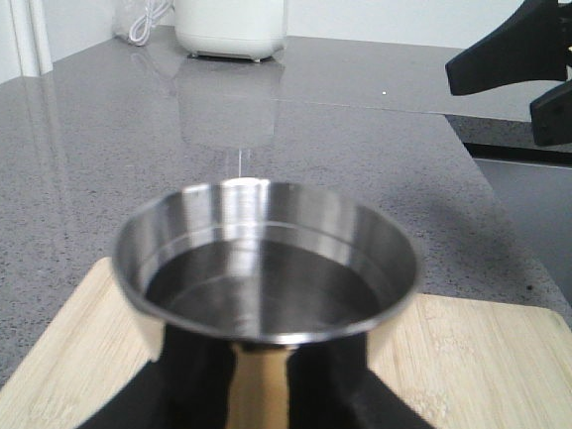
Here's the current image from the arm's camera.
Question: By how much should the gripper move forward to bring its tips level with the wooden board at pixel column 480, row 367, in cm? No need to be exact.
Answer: 11

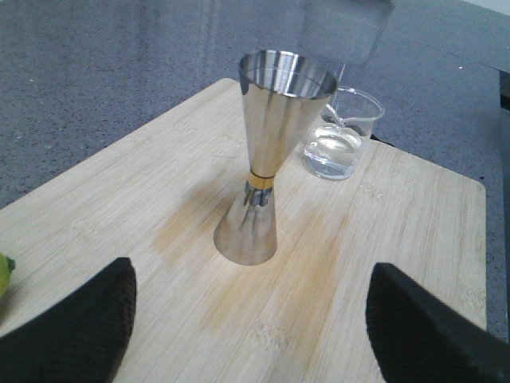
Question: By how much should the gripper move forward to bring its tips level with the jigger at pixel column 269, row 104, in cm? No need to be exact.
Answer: 7

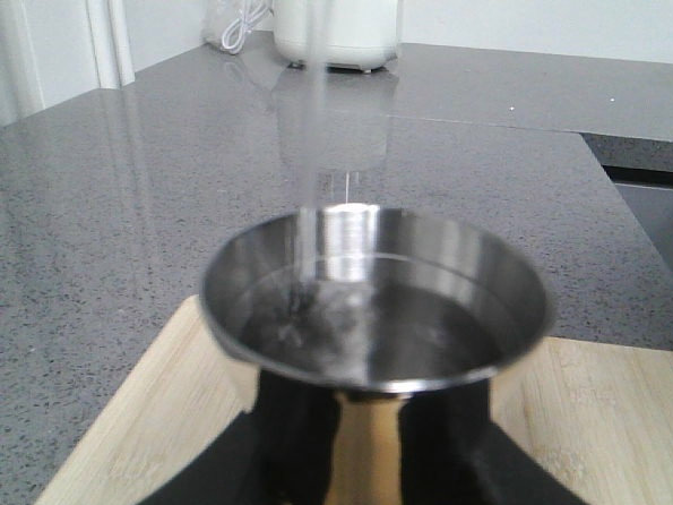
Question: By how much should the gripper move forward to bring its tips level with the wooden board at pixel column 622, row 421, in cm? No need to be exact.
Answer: 11

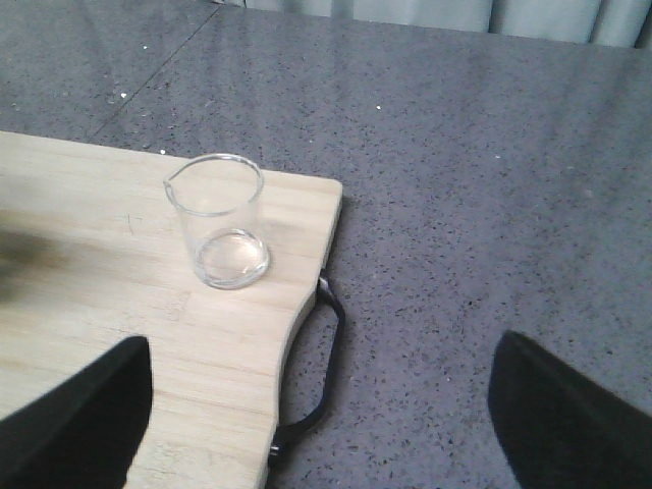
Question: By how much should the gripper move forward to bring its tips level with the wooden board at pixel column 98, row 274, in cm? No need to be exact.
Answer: 16

